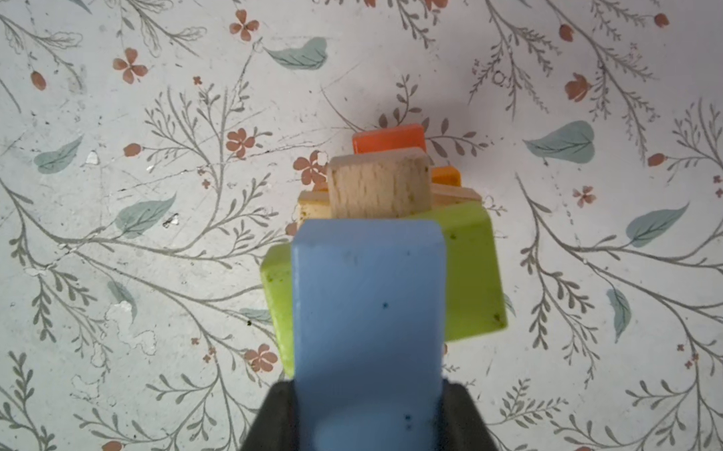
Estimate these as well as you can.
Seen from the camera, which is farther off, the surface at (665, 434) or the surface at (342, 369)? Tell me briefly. The surface at (665, 434) is farther.
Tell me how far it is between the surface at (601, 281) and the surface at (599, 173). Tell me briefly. ~5.3 cm
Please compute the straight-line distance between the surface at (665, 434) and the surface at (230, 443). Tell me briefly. 23.4 cm or so.
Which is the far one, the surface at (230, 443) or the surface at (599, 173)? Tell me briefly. That's the surface at (230, 443).
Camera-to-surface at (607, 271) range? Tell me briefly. Depth: 23.0 cm.
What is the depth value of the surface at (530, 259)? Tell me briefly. Depth: 22.8 cm.
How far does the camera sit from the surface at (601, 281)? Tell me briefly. Close to 23.2 cm.
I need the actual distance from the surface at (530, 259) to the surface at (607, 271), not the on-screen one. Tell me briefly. Somewhere around 4.1 cm.
